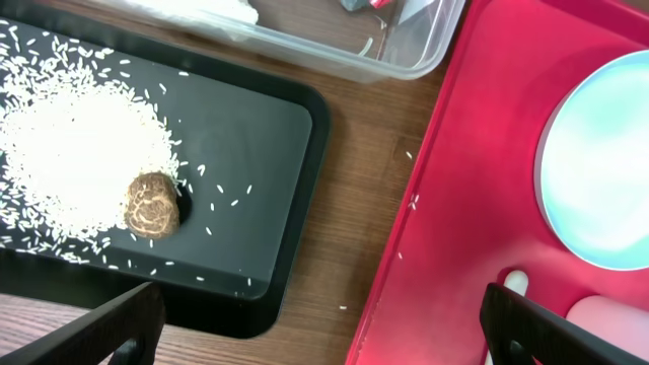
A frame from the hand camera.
(1) Compute the distance along the gripper's forward axis from the finger tips to the light-blue plate at pixel (593,147).
Solution: Approximately 200 millimeters.
(2) you're the gripper. is the red tray at pixel (474,233) less than 120 millimeters from your fingertips? Write 1 for yes and 0 for no.
Solution: 0
(3) Which way must you shift to be aligned with the light-blue plate at pixel (593,147): left or right?
Solution: Right.
